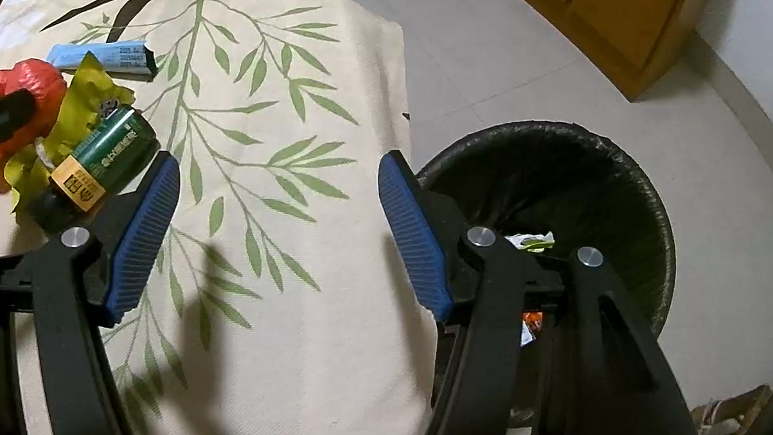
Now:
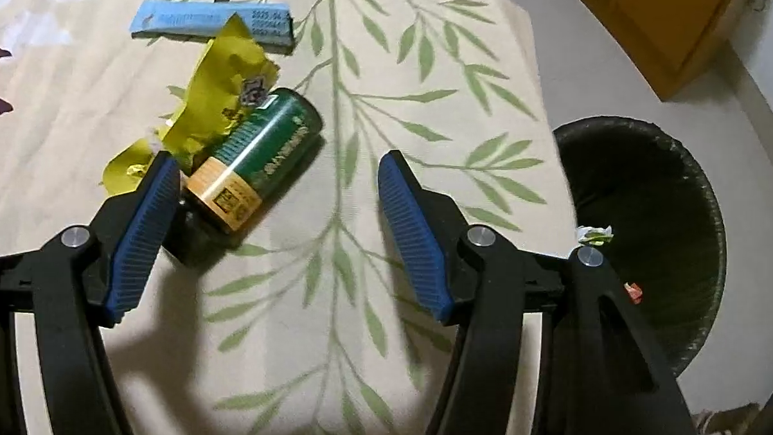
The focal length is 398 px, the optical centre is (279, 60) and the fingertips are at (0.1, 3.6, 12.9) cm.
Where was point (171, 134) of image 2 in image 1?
[49, 143]
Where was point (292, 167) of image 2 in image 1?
[130, 164]
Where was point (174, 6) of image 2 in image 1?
[73, 48]
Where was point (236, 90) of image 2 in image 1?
[94, 109]
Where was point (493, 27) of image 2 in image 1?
[335, 45]
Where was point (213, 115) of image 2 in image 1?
[79, 128]
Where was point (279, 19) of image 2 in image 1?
[138, 53]
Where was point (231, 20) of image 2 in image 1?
[87, 55]
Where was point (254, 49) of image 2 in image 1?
[104, 77]
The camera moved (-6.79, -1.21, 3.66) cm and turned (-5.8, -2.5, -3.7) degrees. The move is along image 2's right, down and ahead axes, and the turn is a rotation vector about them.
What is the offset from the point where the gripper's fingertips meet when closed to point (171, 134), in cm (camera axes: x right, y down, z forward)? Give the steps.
Match in image 1: (49, 143)
Lens distortion: too large to triangulate
Depth by eye ≈ 13.5 cm
Right of the camera ≈ -3.8 cm
Down from the camera ≈ 2.6 cm
From the fingertips = (right, down, depth) - fingertips = (-3.8, 2.6, 13.5) - (0.1, 3.6, 12.9) = (-3.9, -1.0, 0.6) cm
Between the fingers? maybe
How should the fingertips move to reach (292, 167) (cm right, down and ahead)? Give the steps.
Match in image 1: (130, 164)
Lens distortion: too large to triangulate
Depth by eye ≈ 14.3 cm
Right of the camera ≈ 0.5 cm
Down from the camera ≈ 4.0 cm
From the fingertips = (right, down, depth) - fingertips = (0.5, 4.0, 14.3) - (0.1, 3.6, 12.9) = (0.4, 0.4, 1.4) cm
Between the fingers? maybe
